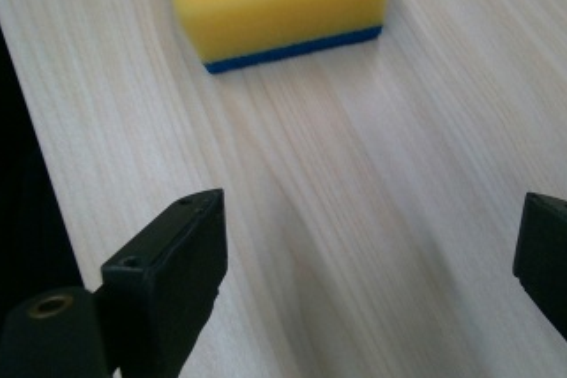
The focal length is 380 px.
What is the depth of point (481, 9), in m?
0.154
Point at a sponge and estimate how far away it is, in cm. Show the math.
Pixel: (260, 16)
Edge pixels: (181, 22), (382, 22)
Size in the image = 382 - 181 = 201 px
Physical size ≈ 7.0 cm
Depth = focal length · physical size / size in the image = 380 · 7.0 / 201 = 13.2 cm
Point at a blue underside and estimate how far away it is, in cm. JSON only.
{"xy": [306, 46], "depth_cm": 14.5}
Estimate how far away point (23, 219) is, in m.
0.216
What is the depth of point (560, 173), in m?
0.138
